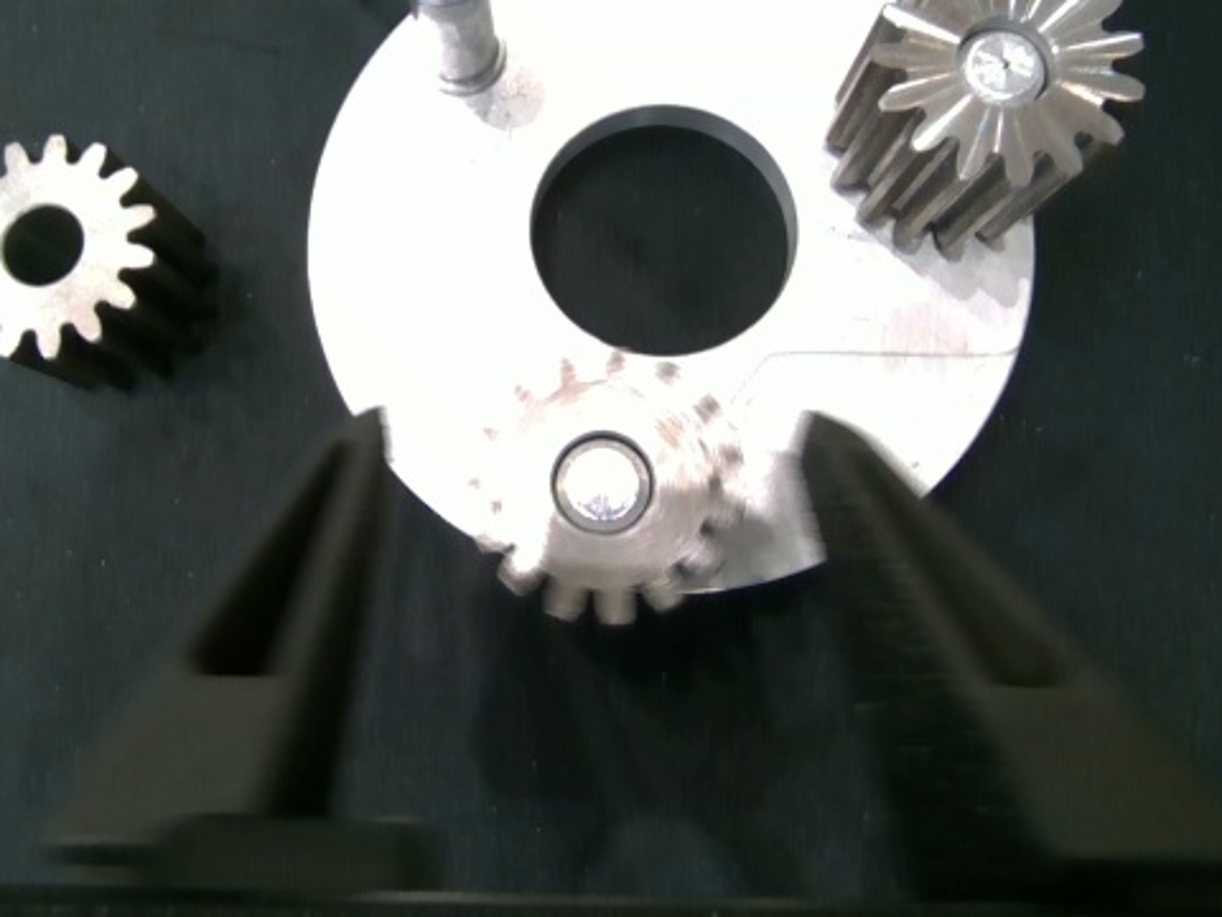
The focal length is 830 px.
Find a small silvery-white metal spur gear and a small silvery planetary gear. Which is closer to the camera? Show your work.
Small silvery-white metal spur gear: at (607, 485), depth ≈ 12.0 cm
Small silvery planetary gear: at (75, 255), depth ≈ 15.9 cm
Depths: 12.0 < 15.9
Closer to the camera: small silvery-white metal spur gear
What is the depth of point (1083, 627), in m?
0.152
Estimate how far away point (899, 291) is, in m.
0.155
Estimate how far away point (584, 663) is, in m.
0.155
